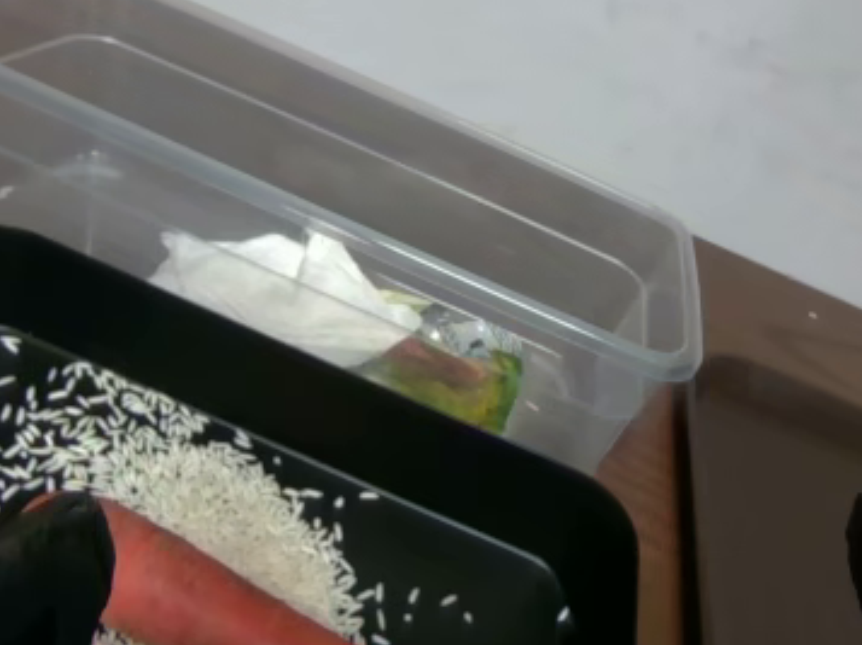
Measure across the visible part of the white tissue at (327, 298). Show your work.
True span ≈ 9.8 cm
Edge pixels: (177, 232), (409, 335)
Apparent span = √((409 - 177)² + (335 - 232)²) = 254 px
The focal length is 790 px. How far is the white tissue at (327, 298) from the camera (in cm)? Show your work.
Depth = focal length · true span / apparent span = 790 · 9.8 / 254 = 30.5 cm
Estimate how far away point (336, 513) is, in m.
0.29
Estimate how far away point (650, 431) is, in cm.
39.8
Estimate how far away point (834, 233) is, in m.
0.60
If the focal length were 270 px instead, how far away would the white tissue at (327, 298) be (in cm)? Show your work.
Depth = focal length · true span / apparent span = 270 · 9.8 / 254 = 10.4 cm
